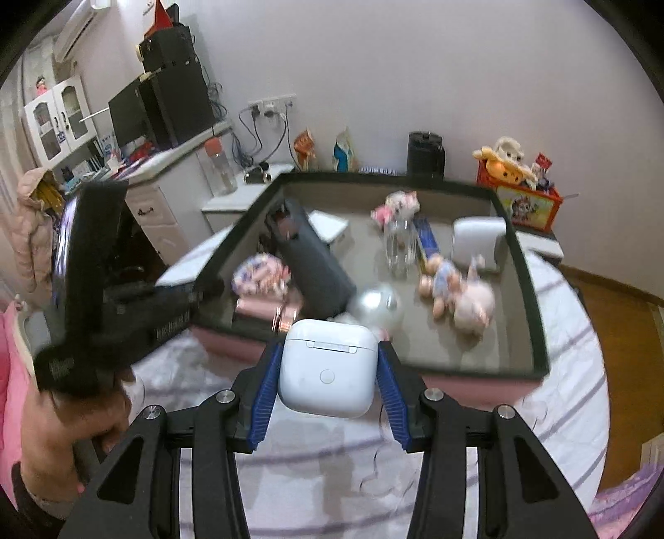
Measured side to side, is the white earbud case at (328, 360) larger than 20 millimetres?
yes
